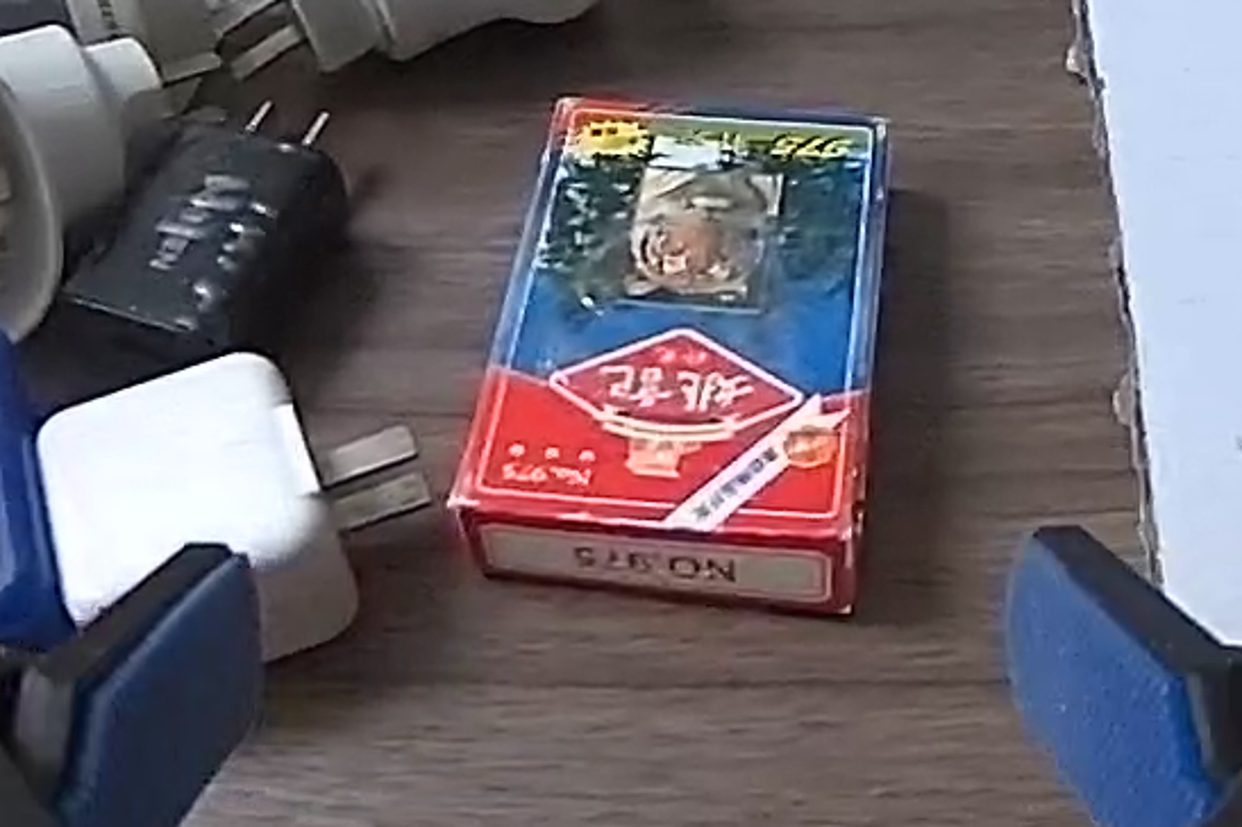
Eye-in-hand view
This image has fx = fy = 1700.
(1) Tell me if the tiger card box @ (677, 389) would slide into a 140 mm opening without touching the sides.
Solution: yep
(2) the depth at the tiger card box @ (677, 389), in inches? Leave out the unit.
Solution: 9.9
